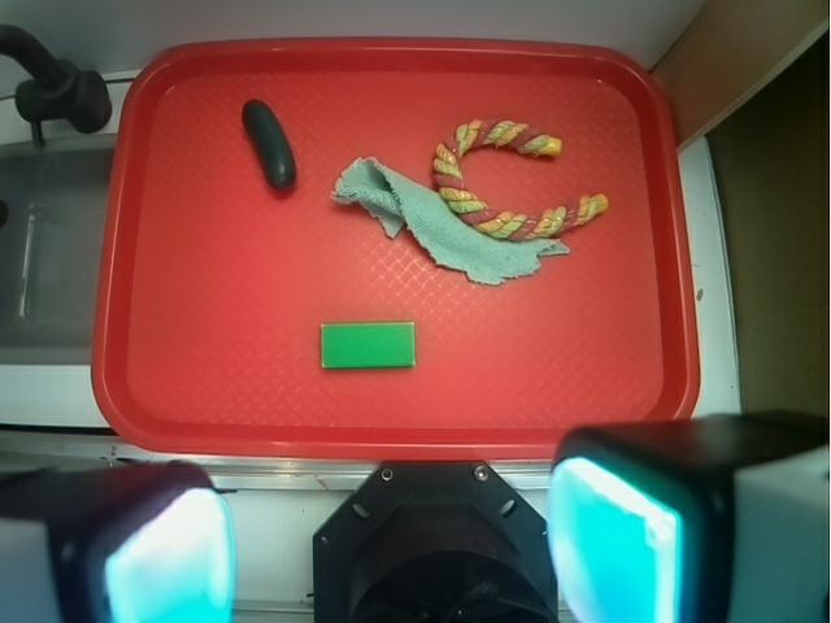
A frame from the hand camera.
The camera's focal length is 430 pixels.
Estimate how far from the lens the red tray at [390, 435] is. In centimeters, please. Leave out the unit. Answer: 27.2
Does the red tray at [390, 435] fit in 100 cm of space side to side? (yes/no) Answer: yes
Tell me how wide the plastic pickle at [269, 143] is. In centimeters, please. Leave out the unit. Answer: 2.2
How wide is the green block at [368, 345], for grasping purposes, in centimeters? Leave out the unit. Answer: 2.9
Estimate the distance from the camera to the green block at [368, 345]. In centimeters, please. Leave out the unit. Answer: 27.3
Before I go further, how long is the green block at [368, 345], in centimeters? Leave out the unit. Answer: 6.0
